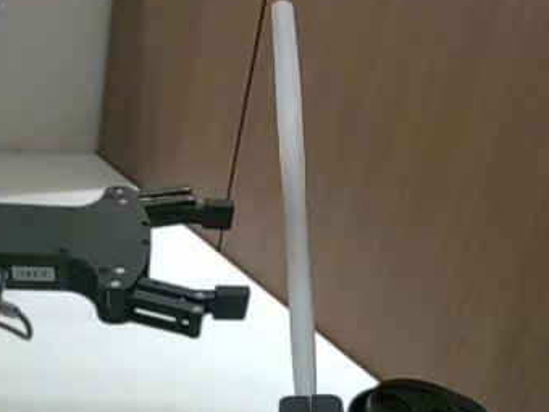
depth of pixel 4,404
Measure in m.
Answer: 0.444 m
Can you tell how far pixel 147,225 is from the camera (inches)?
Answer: 13.9 in
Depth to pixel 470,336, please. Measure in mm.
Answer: 496 mm
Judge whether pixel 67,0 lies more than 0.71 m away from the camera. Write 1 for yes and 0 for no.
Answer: 1
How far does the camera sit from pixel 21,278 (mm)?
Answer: 323 mm
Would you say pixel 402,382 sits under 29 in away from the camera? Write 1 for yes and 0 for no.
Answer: 1
